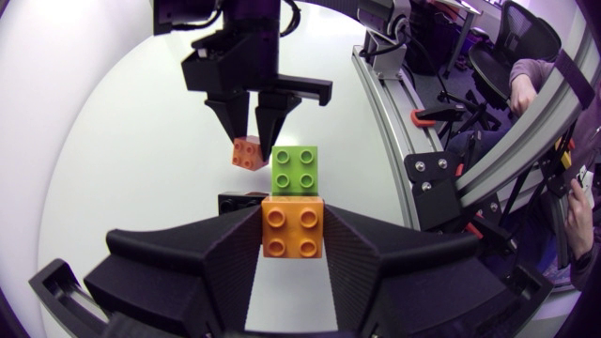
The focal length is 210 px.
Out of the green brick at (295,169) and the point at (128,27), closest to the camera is the green brick at (295,169).
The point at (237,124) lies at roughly 234 mm from the camera.
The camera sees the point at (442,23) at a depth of 1030 mm.
